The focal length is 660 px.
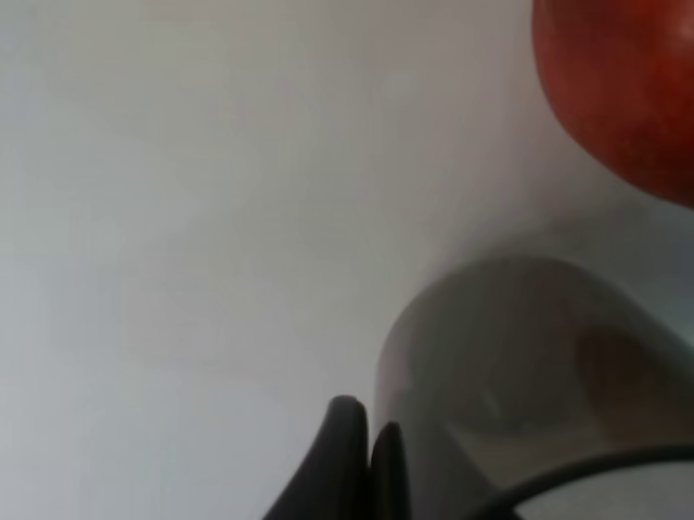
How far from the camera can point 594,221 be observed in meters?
0.168

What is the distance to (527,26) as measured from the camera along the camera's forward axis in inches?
6.13

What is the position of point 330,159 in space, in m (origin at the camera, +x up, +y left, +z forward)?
(0.025, 0.006, 0.160)

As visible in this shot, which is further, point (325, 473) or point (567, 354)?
point (567, 354)

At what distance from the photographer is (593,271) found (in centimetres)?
17.1

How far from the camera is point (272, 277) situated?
165 millimetres

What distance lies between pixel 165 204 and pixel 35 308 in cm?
4.1

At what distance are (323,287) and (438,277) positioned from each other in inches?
1.16

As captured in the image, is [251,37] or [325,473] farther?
[251,37]

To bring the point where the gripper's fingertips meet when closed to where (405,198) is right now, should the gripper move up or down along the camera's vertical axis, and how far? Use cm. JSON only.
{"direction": "up", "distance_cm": 4.6}

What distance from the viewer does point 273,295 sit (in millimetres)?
166

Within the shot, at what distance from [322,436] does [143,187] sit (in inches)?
3.33

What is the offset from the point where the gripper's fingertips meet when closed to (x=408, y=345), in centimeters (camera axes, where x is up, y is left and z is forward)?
(0.9, -1.1, 4.9)

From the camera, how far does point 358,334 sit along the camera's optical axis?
0.557 feet

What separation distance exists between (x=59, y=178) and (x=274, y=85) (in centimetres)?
5.6

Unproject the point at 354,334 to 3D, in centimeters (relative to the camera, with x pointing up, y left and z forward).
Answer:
(-1.8, 0.0, 17.0)

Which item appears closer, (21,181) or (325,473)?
(325,473)

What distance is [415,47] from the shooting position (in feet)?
0.511

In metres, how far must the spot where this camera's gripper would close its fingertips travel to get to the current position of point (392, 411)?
0.052

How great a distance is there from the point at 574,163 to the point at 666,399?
0.218 feet

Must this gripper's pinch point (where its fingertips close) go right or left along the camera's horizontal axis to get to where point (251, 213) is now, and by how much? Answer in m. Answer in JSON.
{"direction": "left", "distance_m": 0.028}

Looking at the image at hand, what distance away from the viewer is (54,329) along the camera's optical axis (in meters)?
0.164

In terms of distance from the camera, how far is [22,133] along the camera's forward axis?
0.507ft

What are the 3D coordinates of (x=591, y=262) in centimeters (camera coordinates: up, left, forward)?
(0.0, -6.1, 17.0)
